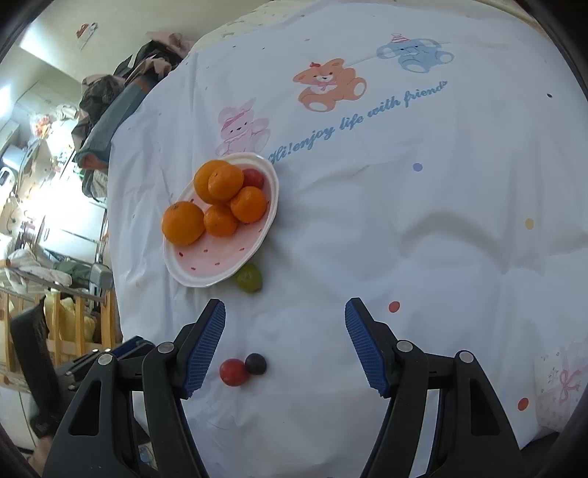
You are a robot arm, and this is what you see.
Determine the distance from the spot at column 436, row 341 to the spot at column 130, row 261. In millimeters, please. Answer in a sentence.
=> From the spot at column 436, row 341 to the spot at column 130, row 261 it is 466 millimetres.
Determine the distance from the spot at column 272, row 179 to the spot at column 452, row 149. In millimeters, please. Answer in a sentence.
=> From the spot at column 272, row 179 to the spot at column 452, row 149 it is 207 millimetres.
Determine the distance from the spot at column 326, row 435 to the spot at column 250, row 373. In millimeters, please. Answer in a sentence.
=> From the spot at column 326, row 435 to the spot at column 250, row 373 it is 99 millimetres.
